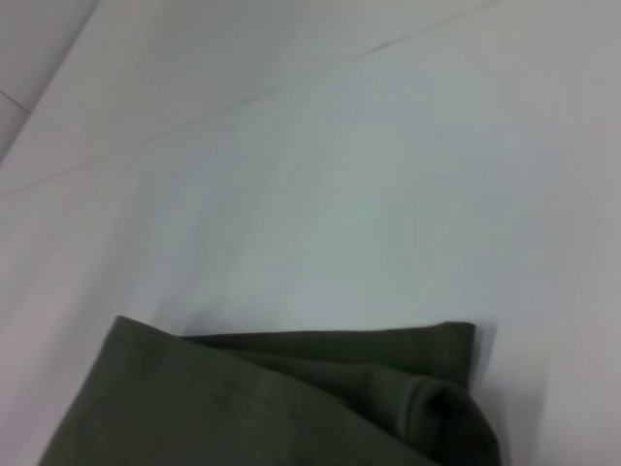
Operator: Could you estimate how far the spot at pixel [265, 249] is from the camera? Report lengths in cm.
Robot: The spot at pixel [265, 249] appears at a camera distance of 39.5 cm.
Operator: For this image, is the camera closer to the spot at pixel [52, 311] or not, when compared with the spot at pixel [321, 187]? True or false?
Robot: False.
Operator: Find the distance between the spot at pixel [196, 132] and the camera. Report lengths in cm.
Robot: In camera coordinates, the spot at pixel [196, 132] has a depth of 56.2 cm.
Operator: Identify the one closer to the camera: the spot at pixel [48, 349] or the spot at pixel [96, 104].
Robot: Looking at the spot at pixel [48, 349] and the spot at pixel [96, 104], the camera sits closer to the spot at pixel [48, 349].
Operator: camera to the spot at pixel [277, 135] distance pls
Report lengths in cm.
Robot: The range from the camera to the spot at pixel [277, 135] is 46.8 cm.
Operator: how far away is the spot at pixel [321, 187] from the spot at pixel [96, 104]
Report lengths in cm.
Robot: The actual distance between the spot at pixel [96, 104] and the spot at pixel [321, 187] is close to 51.4 cm.
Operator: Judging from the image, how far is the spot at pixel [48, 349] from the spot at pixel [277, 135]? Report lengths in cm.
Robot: distance from the spot at pixel [48, 349] to the spot at pixel [277, 135] is roughly 26.3 cm
